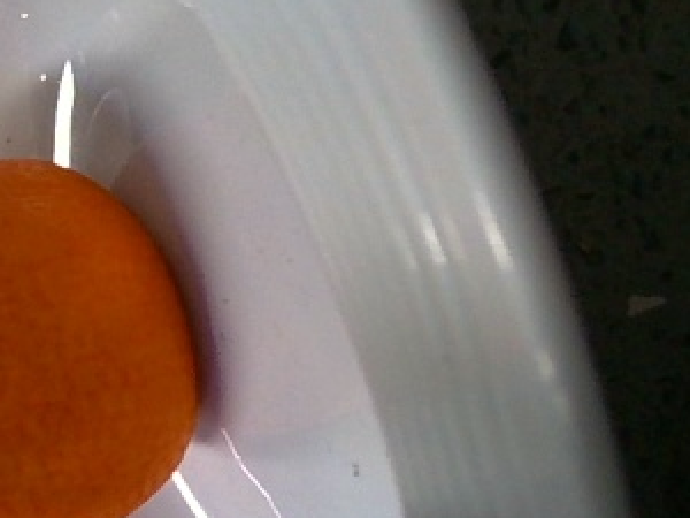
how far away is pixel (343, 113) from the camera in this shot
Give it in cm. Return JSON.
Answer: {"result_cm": 7}
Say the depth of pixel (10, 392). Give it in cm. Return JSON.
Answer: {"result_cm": 13}
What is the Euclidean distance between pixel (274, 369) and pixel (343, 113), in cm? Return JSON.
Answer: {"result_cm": 8}
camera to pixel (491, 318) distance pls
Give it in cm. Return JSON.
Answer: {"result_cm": 6}
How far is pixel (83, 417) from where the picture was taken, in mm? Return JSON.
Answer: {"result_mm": 138}
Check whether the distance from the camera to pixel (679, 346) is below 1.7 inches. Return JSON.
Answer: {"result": false}
